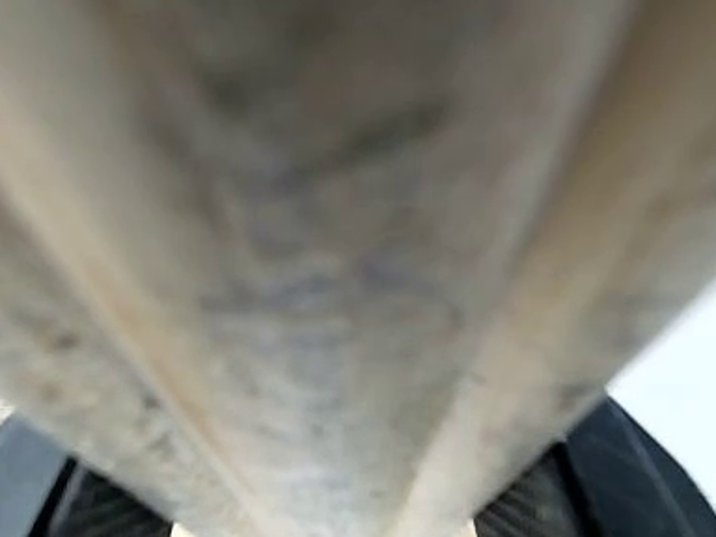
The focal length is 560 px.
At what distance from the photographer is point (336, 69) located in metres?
0.031

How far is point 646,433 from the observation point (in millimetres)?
64

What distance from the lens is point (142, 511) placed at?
7.0cm

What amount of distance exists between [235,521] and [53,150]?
0.184 feet

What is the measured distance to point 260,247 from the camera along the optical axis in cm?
3.8

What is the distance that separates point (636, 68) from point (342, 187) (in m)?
0.018

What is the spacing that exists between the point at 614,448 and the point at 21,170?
62 mm

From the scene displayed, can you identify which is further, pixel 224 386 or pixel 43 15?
pixel 224 386

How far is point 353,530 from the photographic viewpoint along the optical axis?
0.074 metres

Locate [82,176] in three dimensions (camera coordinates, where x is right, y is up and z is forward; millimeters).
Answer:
(-17, 6, 35)

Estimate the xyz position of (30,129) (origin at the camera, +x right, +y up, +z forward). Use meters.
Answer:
(-0.020, 0.008, 0.033)

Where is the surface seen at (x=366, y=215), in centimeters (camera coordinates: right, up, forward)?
(0.1, 0.4, 3.7)

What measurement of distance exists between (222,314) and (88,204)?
0.012 metres

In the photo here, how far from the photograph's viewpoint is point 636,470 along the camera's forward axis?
61mm

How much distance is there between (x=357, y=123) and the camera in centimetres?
3.3

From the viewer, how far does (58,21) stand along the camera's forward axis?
0.097 ft

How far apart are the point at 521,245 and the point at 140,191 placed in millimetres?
26

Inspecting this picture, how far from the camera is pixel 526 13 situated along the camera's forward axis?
0.031m

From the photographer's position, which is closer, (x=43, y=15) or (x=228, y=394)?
(x=43, y=15)
